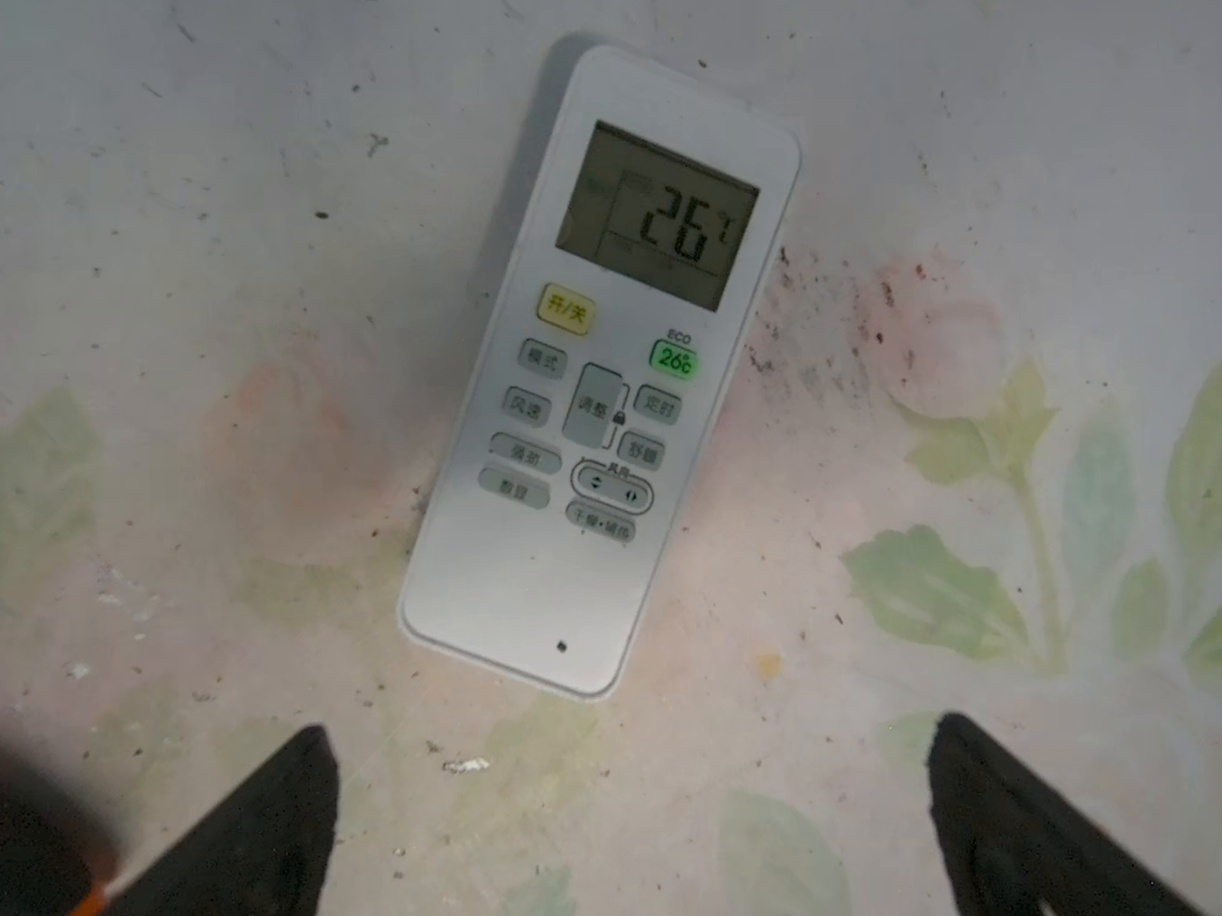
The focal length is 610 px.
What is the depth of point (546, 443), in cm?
15.2
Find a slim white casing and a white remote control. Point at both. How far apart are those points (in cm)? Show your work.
Slim white casing: pixel (523, 594), depth ~ 15.5 cm
White remote control: pixel (667, 173), depth ~ 14.6 cm
Gap in the image plane ~ 10.3 cm
Depth gap = 15.5 - 14.6 = 0.9 cm
Distance = sqrt(gap in the image plane**2 + depth gap**2) = sqrt(10.3**2 + 0.9**2) = 10.3 cm
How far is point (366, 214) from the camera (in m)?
0.146
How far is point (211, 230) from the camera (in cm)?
14.5
